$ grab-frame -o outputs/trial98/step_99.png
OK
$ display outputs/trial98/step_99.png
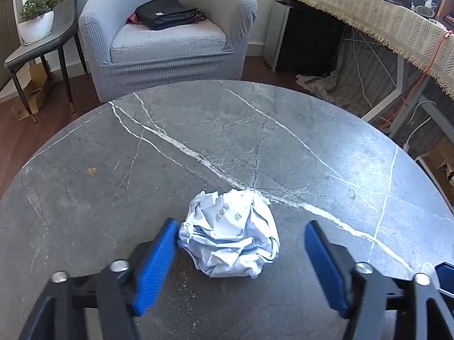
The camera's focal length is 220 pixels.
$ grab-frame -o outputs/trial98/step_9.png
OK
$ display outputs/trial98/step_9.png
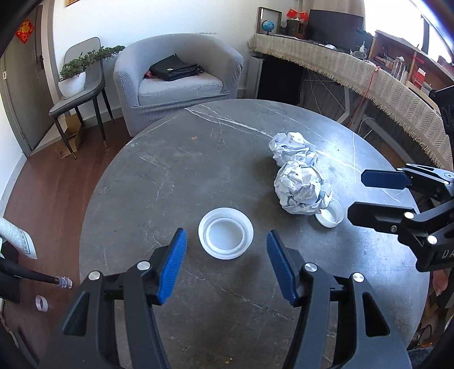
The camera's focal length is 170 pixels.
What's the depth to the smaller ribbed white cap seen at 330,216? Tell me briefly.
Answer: I'd estimate 14.6 centimeters.
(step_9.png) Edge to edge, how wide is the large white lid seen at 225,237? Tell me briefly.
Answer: 4.2 centimeters or so.
